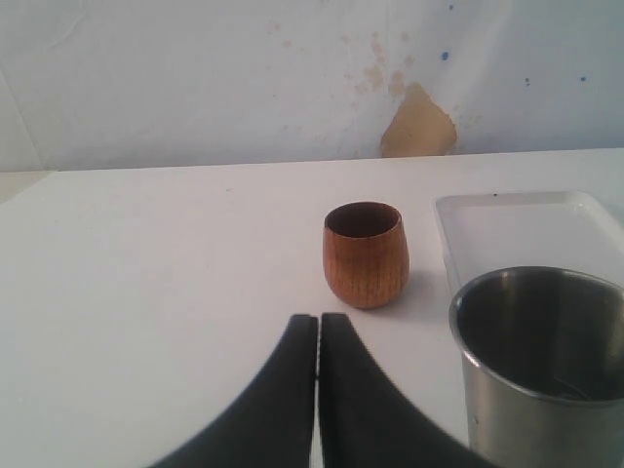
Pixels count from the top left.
1. I need to know: is the spot at (490, 413) over 100 mm from the camera? (yes/no)
Yes.
2. Depth estimate for the spot at (154, 263), please.
521 mm or so.
3. Between the wooden cup at (365, 254) and the tumbler at (541, 361), how far is it?
I'd say 145 mm.
4. What is the depth value of the wooden cup at (365, 254)?
The wooden cup at (365, 254) sits about 382 mm away.
5. As seen in the photo, which lies farther from the camera: the spot at (214, 434) or the tumbler at (541, 361)?
The tumbler at (541, 361).
6. Which is the more faraway one, the spot at (471, 326) or the spot at (239, 180)?
The spot at (239, 180), by depth.
7. What's the camera's distance to the spot at (202, 289)?
That's 470 mm.
